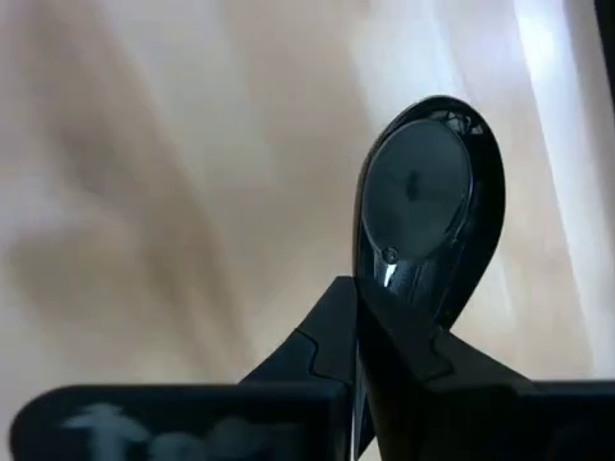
The spot at <181, 370>: less than 23 centimeters from camera? (Y/N)
Y
The spot at <195, 287>: less than 22 centimeters from camera? (Y/N)
Y
The spot at <123, 301>: less than 5.8 centimeters from camera? (Y/N)
N
The spot at <495, 99>: less than 30 centimeters from camera? (Y/N)
Y
The spot at <376, 174>: less than 17 centimeters from camera? (Y/N)
Y
The spot at <588, 117>: less than 36 centimeters from camera? (Y/N)
Y
distance from the spot at <495, 99> to the spot at <181, 370>?
My estimate is 16.8 centimeters.
Roughly how far is the spot at <109, 211> from the spot at <588, 117> in the actual scene?
It's about 22.0 centimeters.
